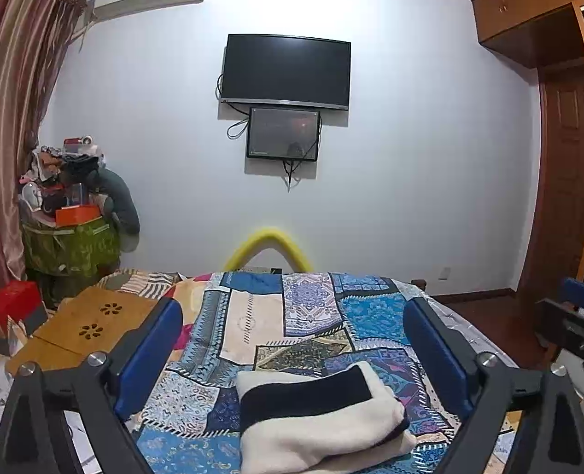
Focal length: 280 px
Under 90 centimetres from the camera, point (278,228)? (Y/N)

N.

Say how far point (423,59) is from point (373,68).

40 centimetres.

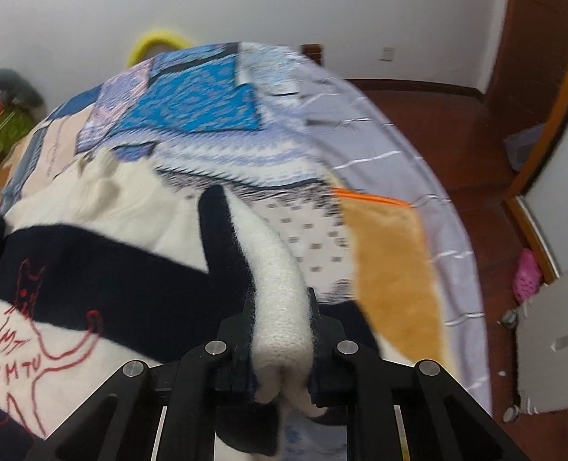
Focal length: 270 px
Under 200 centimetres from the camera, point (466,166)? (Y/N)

Y.

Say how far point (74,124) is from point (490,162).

169 centimetres.

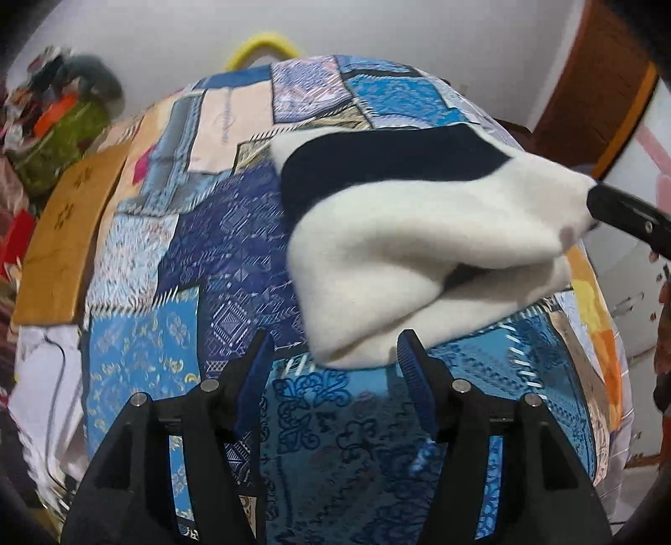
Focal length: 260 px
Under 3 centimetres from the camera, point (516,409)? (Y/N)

N.

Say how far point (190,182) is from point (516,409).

47 centimetres.

